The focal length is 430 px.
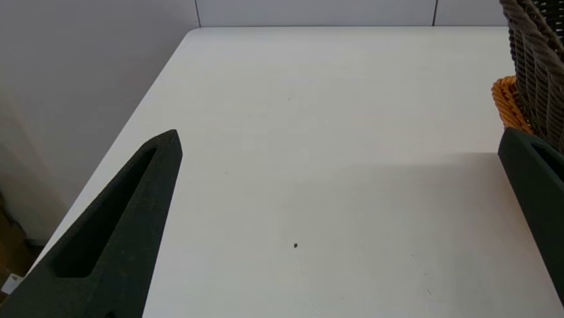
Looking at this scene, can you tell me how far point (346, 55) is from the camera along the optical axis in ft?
2.103

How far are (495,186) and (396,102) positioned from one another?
0.174 m

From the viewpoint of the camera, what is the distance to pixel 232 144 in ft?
1.589

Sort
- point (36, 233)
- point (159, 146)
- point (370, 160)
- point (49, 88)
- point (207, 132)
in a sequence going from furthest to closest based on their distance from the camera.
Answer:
1. point (36, 233)
2. point (49, 88)
3. point (207, 132)
4. point (370, 160)
5. point (159, 146)

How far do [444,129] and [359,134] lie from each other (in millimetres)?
100

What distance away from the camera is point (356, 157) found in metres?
0.453

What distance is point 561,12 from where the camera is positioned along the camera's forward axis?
1.249 feet

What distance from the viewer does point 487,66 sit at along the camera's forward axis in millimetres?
594

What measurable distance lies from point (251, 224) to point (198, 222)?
49 millimetres

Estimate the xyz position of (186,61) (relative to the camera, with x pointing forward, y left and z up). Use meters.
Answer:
(0.653, 0.142, 0.146)

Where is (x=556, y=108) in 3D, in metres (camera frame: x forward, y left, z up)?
(0.241, -0.165, 0.030)

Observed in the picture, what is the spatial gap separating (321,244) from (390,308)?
8.0 cm

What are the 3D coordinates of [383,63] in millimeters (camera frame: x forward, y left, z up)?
(616, -151, 140)

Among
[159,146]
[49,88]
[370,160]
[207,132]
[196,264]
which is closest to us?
[159,146]

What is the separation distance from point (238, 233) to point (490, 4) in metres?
0.588

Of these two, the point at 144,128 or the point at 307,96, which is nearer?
the point at 144,128

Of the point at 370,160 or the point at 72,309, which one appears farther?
the point at 370,160

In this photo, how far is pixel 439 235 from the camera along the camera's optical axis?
0.365m

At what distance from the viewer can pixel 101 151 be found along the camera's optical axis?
0.963m

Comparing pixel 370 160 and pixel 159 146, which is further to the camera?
pixel 370 160

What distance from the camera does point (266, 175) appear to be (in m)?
0.440

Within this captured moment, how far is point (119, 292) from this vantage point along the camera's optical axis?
8.3 cm

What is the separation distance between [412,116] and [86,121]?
0.692 meters
